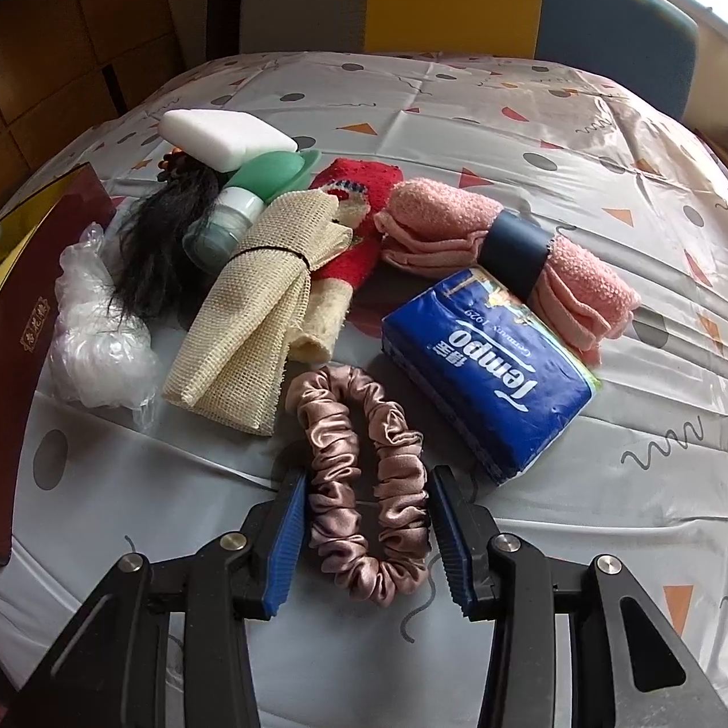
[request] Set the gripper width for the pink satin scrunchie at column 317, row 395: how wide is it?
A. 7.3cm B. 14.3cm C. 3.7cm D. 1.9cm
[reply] C
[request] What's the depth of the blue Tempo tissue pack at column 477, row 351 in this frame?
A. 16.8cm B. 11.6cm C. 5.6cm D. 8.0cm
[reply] B
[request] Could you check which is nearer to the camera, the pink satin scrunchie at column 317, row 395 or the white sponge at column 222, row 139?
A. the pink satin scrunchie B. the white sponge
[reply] A
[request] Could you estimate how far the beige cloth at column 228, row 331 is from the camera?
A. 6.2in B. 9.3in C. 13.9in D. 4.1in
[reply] D
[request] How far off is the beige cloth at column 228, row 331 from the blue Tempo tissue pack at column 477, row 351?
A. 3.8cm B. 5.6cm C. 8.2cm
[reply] C
